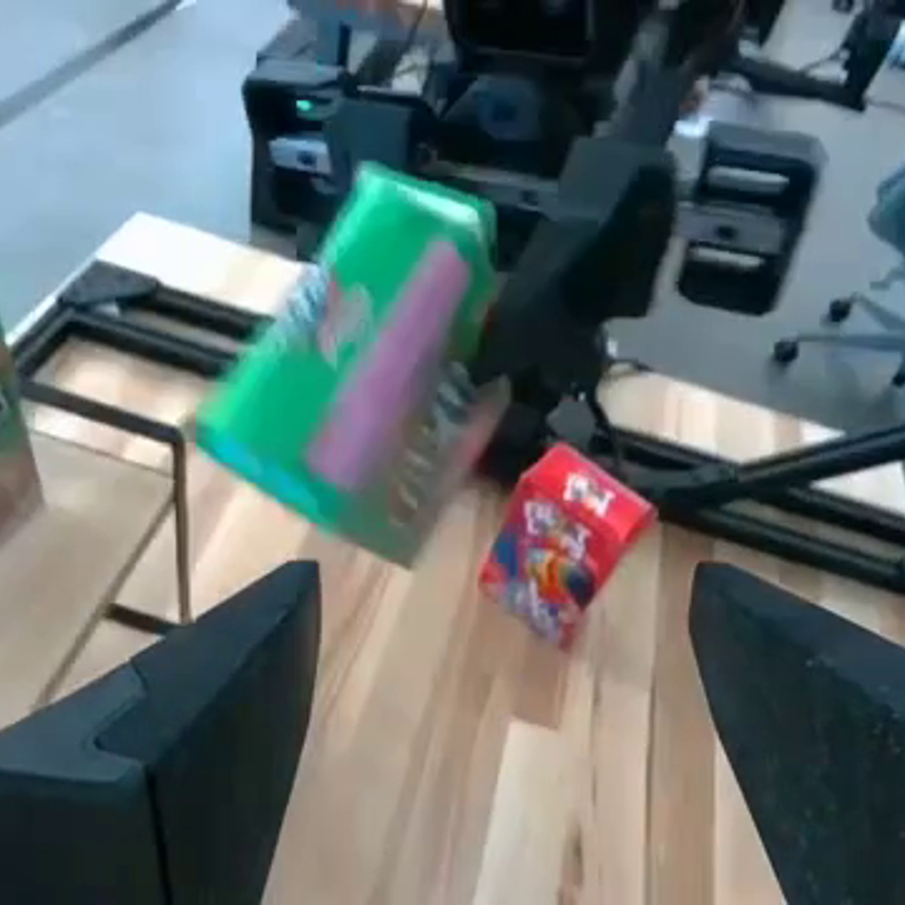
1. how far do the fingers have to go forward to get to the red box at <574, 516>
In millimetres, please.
about 342 mm
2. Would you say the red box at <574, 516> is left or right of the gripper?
right
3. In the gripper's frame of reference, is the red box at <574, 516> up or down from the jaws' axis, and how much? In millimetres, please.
down 139 mm
